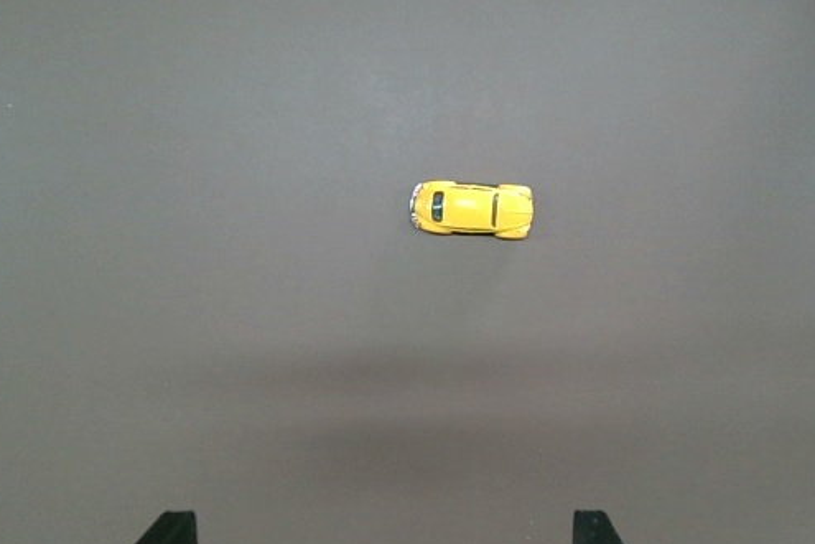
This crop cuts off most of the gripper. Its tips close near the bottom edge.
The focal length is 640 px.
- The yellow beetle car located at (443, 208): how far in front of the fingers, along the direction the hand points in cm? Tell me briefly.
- Roughly 40.1 cm.
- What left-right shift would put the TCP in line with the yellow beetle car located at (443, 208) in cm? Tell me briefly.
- Best guess: 2.3 cm to the right.
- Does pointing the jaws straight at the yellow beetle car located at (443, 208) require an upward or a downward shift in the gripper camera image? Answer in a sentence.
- Move the hand up.
